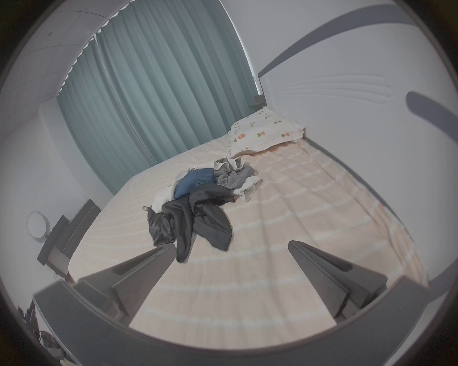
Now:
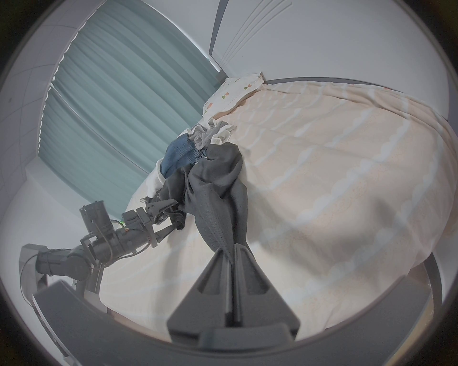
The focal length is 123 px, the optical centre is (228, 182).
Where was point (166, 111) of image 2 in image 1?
[195, 111]
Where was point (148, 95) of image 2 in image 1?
[183, 89]
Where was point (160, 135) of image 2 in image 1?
[180, 132]
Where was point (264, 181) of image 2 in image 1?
[273, 275]
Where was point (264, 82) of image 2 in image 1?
[303, 137]
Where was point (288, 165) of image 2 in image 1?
[297, 270]
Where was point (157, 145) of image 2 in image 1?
[173, 140]
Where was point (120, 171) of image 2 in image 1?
[129, 149]
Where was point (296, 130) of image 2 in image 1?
[317, 231]
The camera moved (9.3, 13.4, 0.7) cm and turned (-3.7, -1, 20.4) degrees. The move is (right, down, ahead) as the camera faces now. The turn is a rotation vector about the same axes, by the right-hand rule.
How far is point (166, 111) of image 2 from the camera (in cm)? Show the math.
Same point in image 1: (195, 111)
Lens distortion: too large to triangulate
Estimated depth ≈ 130.7 cm
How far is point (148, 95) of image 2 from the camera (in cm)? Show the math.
Same point in image 1: (183, 89)
Lens distortion: too large to triangulate
Estimated depth ≈ 113.0 cm
